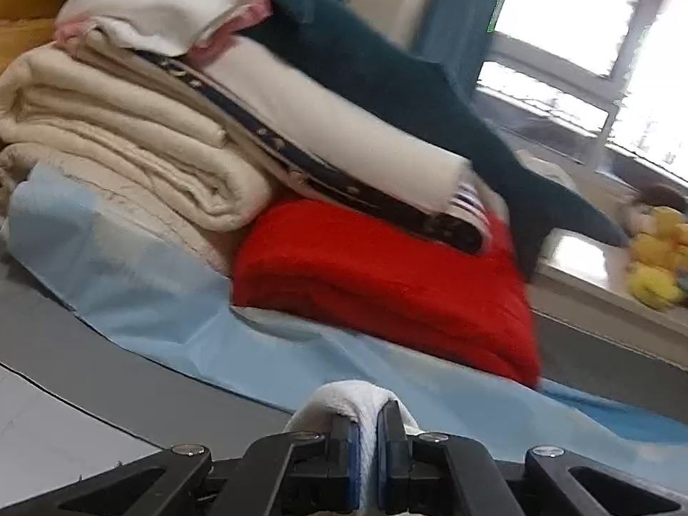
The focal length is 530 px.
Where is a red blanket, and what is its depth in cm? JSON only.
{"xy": [312, 259], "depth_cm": 86.4}
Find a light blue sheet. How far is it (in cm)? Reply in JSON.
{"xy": [138, 288], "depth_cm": 84.7}
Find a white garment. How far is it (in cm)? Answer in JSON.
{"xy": [162, 1], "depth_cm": 83.9}
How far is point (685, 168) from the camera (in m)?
2.009
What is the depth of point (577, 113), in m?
2.048
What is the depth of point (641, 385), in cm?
124.7
